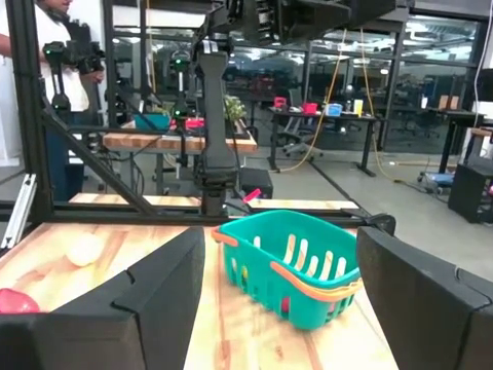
Operator: Which side of the red ball at (7,301) do I put my fingers on to slide it closer to the gripper, right or left, in the camera view?
Robot: left
Operator: The red ball at (7,301) would end up on which side, right or left, if the picture were turned through 360°?
Robot: left
